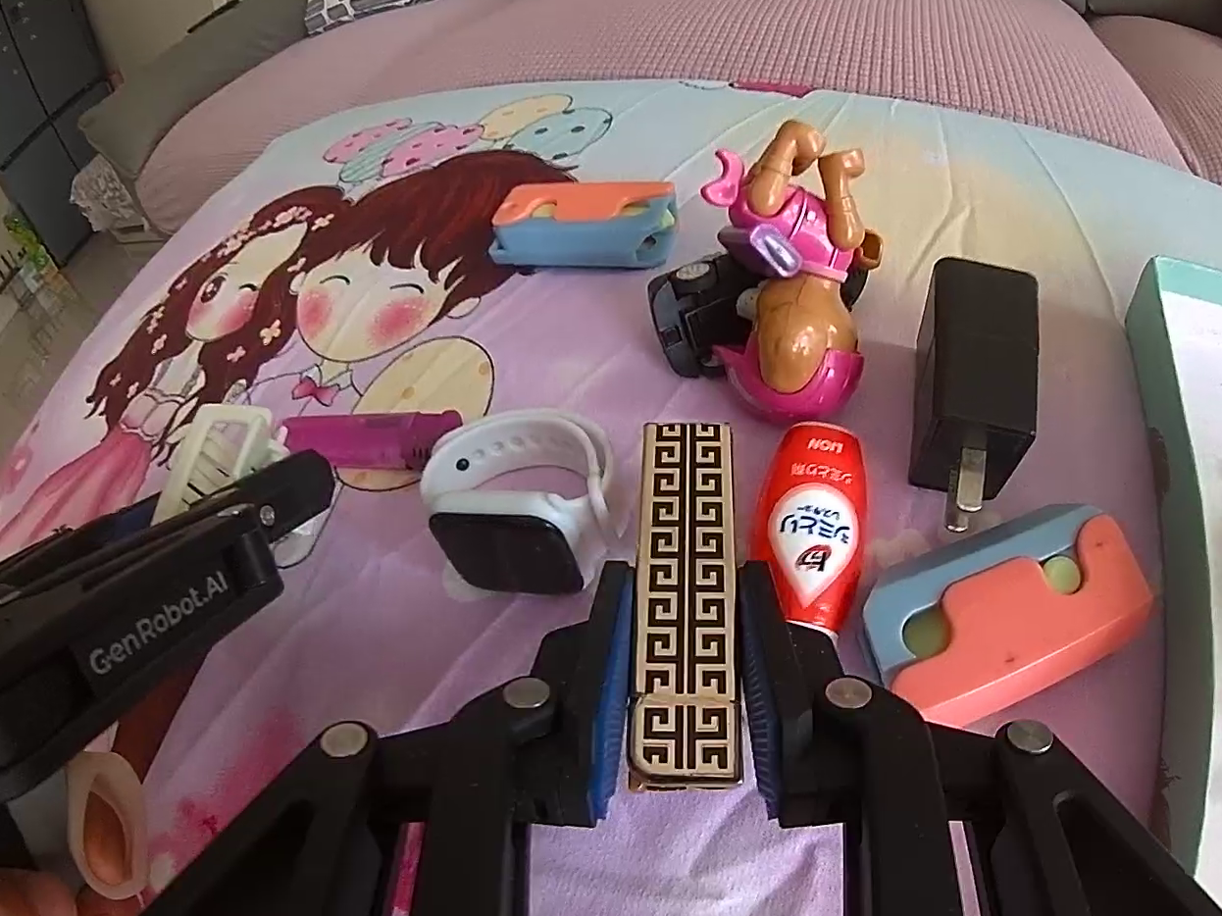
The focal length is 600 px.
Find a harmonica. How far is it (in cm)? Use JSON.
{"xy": [685, 592], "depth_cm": 10.9}
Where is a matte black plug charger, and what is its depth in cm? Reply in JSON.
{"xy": [977, 367], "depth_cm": 12.9}
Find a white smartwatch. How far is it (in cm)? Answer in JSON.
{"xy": [521, 502], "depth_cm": 13.2}
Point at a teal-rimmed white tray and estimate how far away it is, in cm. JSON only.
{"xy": [1157, 356], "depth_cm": 13.7}
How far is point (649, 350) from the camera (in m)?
0.19
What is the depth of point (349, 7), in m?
0.76
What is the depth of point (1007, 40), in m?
0.35
